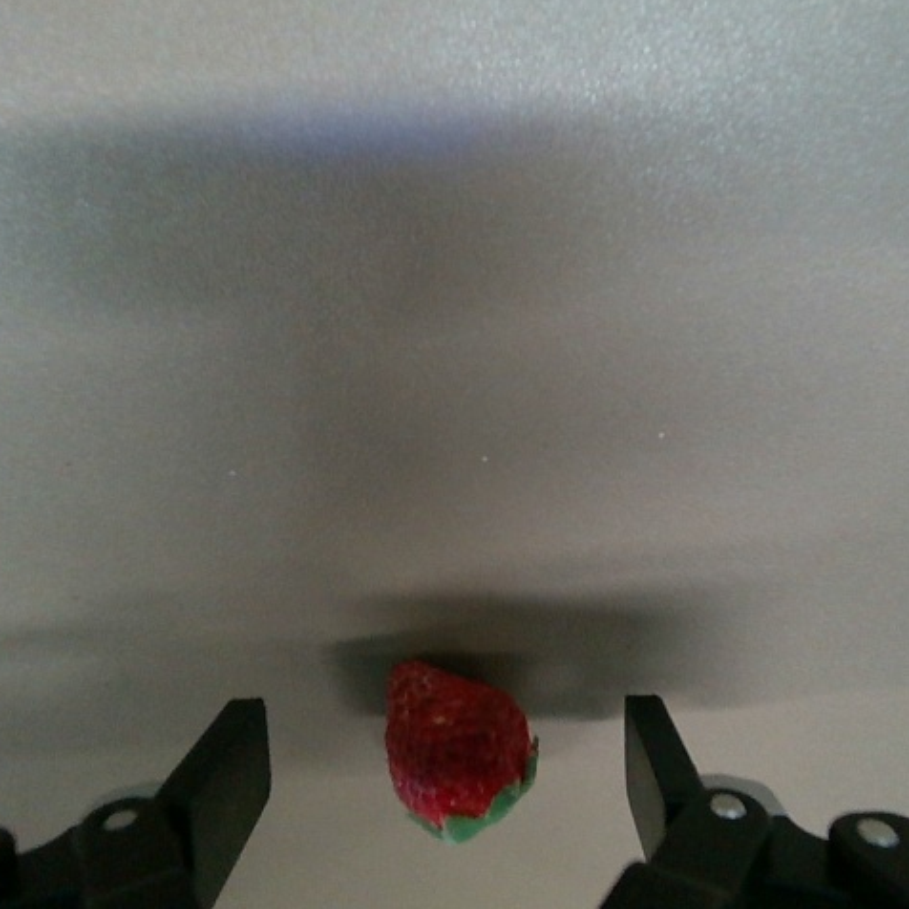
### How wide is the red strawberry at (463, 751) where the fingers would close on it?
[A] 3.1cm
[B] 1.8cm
[A]

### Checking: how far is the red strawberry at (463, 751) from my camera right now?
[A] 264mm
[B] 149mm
[B]

